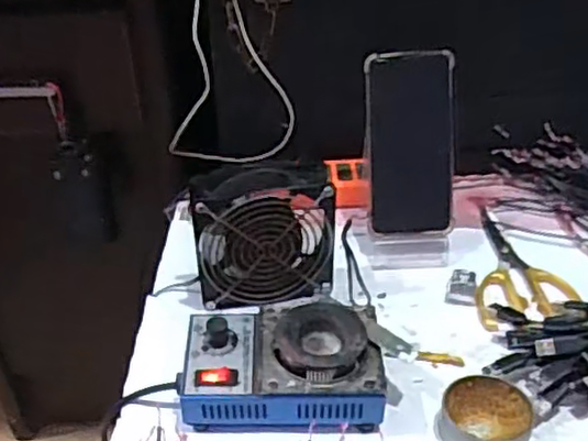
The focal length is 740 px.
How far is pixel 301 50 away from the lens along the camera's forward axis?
0.744 m

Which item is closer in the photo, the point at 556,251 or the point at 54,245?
the point at 556,251

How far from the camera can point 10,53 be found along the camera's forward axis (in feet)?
2.614

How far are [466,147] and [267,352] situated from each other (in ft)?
1.178

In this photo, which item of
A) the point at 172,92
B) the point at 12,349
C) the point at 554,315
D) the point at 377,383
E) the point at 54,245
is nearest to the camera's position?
the point at 377,383

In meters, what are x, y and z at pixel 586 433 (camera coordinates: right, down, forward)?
(0.213, 0.156, 0.552)

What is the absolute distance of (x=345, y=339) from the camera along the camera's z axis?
0.556 meters

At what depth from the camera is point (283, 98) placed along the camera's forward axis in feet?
2.440

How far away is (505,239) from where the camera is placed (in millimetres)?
731

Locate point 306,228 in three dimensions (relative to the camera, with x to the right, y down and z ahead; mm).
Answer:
(10, 7, 641)

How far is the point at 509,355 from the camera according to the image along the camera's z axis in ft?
1.952

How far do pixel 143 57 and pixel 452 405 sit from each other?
0.455 m

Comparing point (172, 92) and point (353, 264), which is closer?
point (353, 264)

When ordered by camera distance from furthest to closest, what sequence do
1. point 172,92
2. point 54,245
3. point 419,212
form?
1. point 54,245
2. point 172,92
3. point 419,212

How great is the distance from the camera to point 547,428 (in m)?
0.560

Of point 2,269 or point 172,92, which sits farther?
point 2,269

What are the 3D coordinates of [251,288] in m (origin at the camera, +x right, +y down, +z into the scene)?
(-0.038, 0.060, 0.651)

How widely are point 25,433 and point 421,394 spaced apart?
0.787 m

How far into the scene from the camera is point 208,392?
0.536m

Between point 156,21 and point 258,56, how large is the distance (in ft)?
0.369

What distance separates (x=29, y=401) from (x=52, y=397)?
40mm

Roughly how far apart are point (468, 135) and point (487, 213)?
0.294 ft

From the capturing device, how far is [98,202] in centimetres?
84.6
